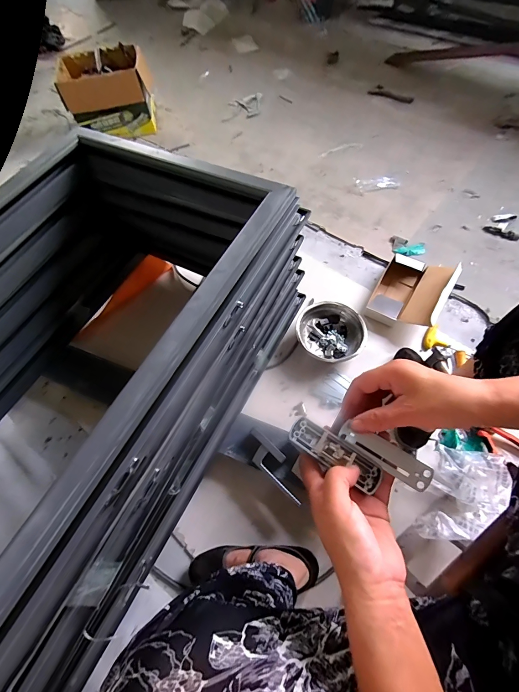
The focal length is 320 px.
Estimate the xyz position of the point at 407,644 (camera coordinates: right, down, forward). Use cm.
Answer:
(11.0, 22.0, 23.5)

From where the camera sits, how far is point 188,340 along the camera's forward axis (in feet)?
1.453

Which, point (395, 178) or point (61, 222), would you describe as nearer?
point (61, 222)

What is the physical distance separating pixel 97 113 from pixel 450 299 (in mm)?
1554

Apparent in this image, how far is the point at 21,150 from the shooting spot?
1.570 metres

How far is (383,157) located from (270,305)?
1.050 metres

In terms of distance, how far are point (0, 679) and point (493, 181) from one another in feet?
5.702

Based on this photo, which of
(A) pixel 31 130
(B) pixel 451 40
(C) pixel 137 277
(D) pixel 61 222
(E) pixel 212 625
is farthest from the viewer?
(B) pixel 451 40

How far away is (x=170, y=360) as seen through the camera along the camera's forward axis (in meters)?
0.430

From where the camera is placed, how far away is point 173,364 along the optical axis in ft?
1.418

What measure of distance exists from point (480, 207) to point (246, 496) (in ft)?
4.059

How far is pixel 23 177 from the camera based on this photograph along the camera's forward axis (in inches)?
26.09

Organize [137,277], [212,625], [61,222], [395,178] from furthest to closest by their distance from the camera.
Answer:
[395,178] > [137,277] > [61,222] > [212,625]

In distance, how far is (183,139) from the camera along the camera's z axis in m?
1.392

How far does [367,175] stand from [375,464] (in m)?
1.257

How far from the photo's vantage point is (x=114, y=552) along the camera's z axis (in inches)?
16.59

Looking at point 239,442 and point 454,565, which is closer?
point 454,565

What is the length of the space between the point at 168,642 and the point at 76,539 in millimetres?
174

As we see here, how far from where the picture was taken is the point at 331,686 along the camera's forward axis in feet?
0.807

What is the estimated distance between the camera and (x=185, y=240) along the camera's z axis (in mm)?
840

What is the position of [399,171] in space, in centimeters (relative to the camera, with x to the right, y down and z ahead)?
(55.3, -68.8, 125.7)

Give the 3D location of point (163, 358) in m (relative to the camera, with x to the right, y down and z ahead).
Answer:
(-0.128, 0.017, 0.426)

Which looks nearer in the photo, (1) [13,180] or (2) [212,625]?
(2) [212,625]
